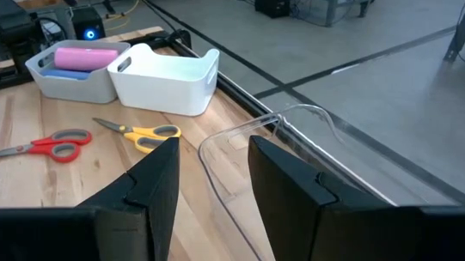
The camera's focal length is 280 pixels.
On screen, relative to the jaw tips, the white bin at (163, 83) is higher.
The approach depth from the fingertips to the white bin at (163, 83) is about 382 mm.
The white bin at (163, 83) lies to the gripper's left.
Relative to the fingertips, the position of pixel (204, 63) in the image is higher.
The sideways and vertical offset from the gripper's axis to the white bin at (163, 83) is 65 mm left and 82 mm down.
